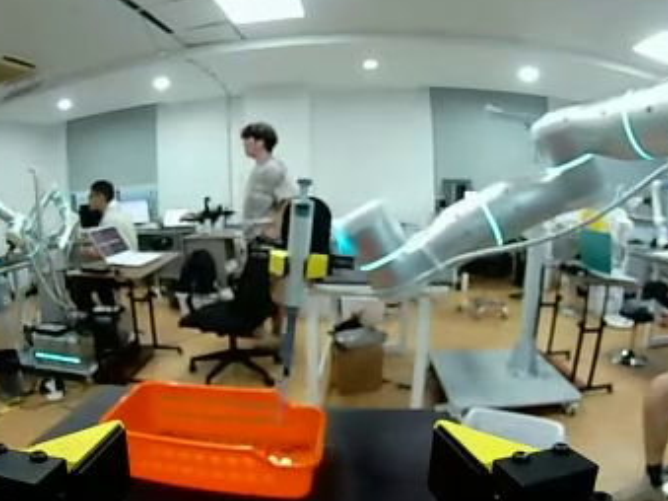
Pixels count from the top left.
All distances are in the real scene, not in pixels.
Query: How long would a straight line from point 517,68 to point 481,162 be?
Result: Just about 1.48 meters.
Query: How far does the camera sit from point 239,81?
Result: The depth is 4.66 meters.
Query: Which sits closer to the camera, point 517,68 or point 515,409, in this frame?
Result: Point 515,409 sits closer.
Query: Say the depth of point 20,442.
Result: 1.49 meters.
